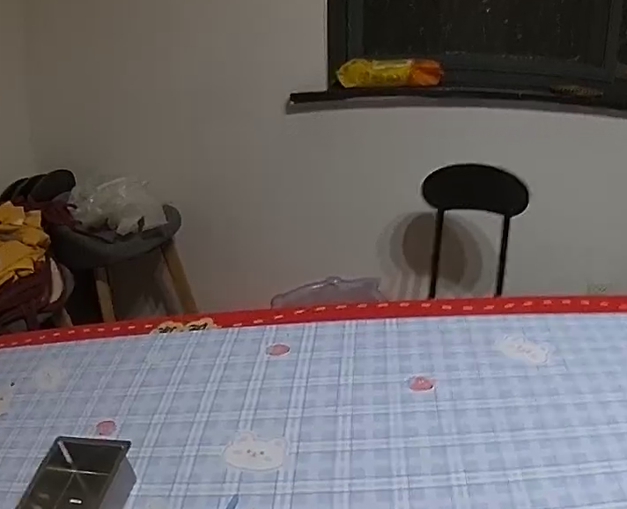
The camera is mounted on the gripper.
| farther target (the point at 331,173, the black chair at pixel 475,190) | The point at 331,173 |
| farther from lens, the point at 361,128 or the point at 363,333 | The point at 361,128 |
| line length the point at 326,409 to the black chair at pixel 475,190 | 80 centimeters |
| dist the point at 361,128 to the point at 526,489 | 109 centimeters |
